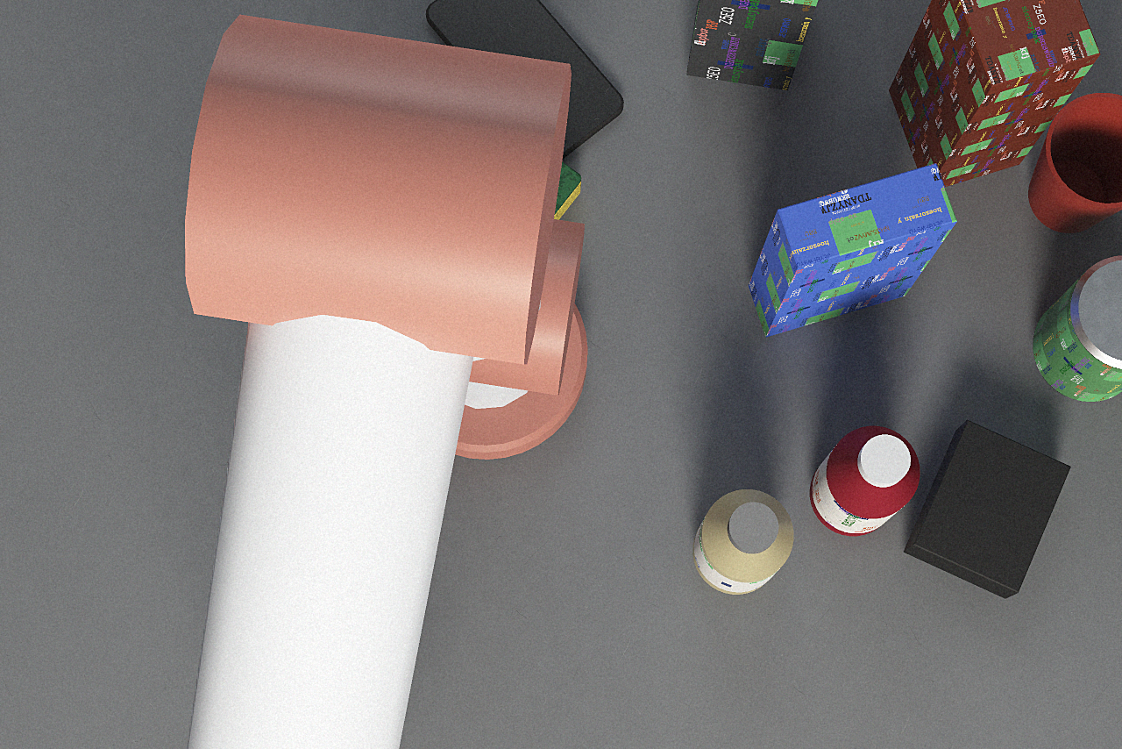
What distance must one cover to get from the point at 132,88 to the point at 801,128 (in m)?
0.464

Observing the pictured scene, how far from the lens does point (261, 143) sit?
2.116ft

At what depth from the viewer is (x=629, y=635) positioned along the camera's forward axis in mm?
1344

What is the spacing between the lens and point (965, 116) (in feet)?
4.159

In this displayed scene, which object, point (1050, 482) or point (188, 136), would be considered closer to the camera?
point (1050, 482)

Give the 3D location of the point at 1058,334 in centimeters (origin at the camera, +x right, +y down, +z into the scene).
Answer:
(31.9, -2.6, 131.4)

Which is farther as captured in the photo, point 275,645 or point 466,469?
point 466,469

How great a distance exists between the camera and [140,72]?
1.422 metres

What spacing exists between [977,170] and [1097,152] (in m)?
0.081

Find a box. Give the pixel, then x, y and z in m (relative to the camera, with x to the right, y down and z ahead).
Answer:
(849, 249), at (0.171, -0.074, 1.211)

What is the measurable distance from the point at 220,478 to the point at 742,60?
1.471 ft

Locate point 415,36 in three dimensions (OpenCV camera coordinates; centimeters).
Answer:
(-10.1, -23.6, 142.9)

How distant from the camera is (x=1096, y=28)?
56.47 inches

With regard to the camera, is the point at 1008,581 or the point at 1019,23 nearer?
the point at 1019,23

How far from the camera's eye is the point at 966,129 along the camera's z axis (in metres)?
1.277

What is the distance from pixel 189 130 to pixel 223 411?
200 mm

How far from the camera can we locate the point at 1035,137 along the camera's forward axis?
135.2 cm

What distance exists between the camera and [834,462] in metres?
1.267
